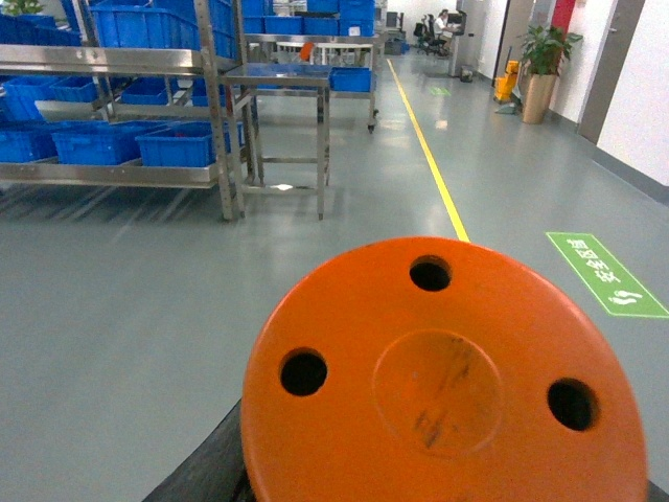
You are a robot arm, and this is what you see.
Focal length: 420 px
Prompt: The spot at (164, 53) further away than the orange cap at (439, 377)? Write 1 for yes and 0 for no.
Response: 1

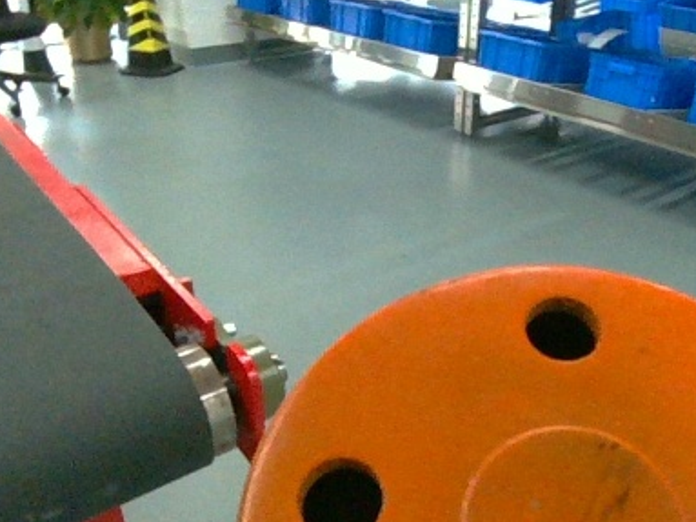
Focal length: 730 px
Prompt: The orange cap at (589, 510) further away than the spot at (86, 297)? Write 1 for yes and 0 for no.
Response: 0

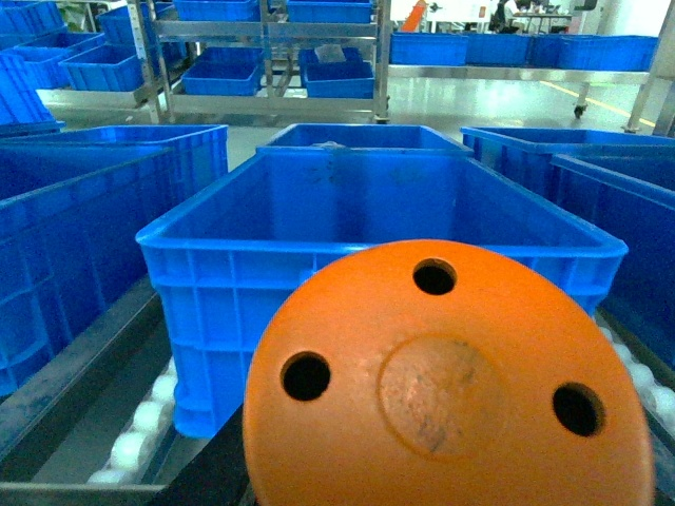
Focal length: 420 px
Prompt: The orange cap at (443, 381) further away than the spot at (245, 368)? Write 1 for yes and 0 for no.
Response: 0

